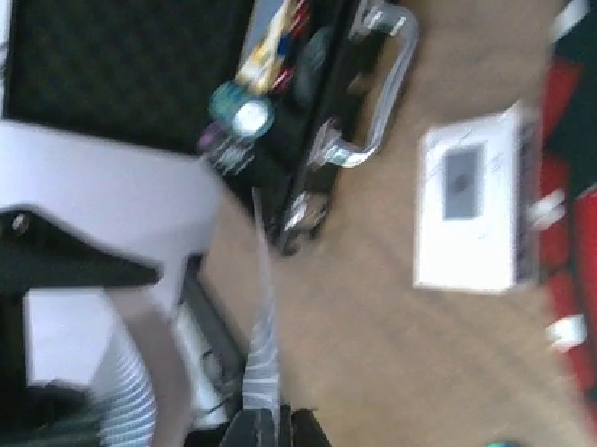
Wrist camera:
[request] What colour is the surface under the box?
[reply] Brown
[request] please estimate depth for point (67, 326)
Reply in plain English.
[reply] 28.0 inches from the camera.
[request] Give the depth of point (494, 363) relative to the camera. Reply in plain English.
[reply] About 12.2 inches from the camera.
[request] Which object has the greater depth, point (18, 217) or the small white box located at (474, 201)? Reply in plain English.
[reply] My answer is the small white box located at (474, 201).
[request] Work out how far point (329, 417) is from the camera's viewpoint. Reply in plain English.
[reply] It's 17.3 inches away.
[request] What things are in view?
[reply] A white box, an open black case with a metal handle and small colourful items inside, some red and dark green items, and part of a gripper are on or above a brown surface.
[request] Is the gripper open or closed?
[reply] The gripper's state is hard to tell because the view is blurry and only part of it is clear.
